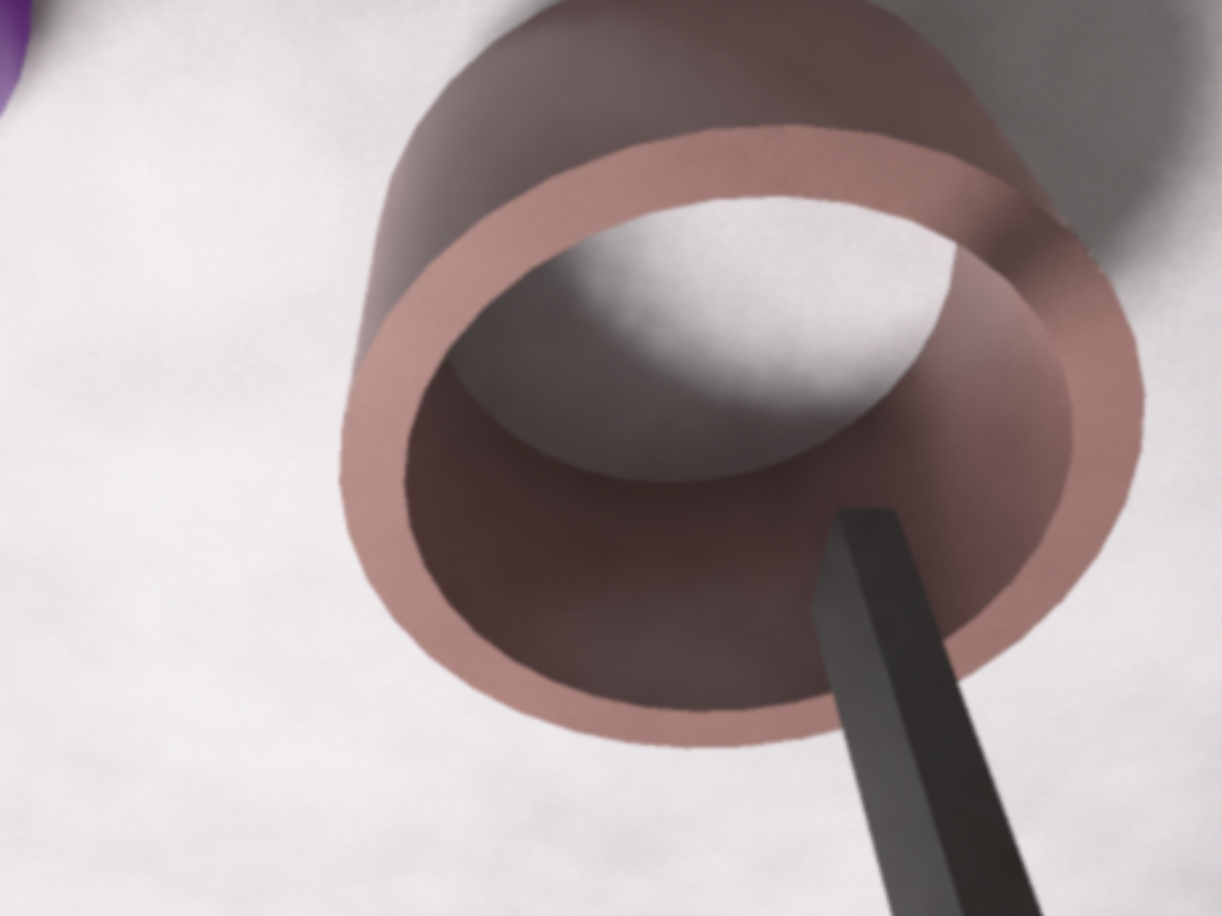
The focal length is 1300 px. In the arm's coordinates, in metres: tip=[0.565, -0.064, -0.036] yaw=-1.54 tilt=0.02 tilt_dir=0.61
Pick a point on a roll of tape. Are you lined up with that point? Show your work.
Roll of tape: at (733, 555)
Going straight down, the gripper lands at: (387, 384)
Offset right in the image ≈ 0.049 m
Offset up in the image ≈ -0.051 m
Image right, in the arm's axes = (cos(yaw), sin(yaw)) = (cos(-1.54), sin(-1.54)) = (0.031, -1.000)
Image up, in the arm's axes = (-sin(yaw), cos(yaw)) = (1.000, 0.031)
Move = offset right × image right + offset up × image up = 0.049 × (0.031, -1.000) + (-0.051) × (1.000, 0.031) = (-0.049, -0.051) m
New position = tip + move = (0.565, -0.064) + (-0.049, -0.051) = (0.516, -0.115) m
Distance to move = √((-0.049)² + (-0.051)²) = 0.071 m
Lined up (within 0.02 m)? 0.071 ≥ 0.02, so no
